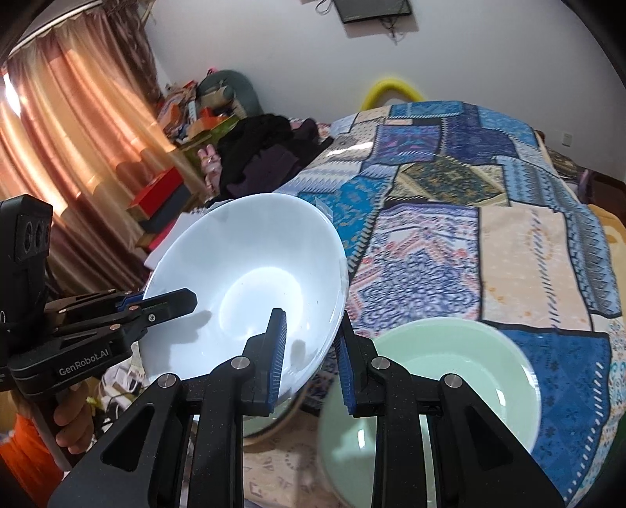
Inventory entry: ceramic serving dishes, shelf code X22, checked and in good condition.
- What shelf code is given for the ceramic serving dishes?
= Shelf code X22
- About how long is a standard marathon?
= A standard marathon is about 42.2 kilometres long.
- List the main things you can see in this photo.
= There are bowls, black gripper jaws, a patchwork bedspread, curtains, a hand, and a pile of clothes and boxes.
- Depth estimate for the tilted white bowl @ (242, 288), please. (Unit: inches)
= 7.1
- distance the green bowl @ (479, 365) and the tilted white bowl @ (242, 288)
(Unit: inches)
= 8.6
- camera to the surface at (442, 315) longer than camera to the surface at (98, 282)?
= No.
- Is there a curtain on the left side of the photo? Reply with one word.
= Yes
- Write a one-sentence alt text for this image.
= A black gripper holds a tilted bowl above another dish in a bedroom with a patchwork bedspread.
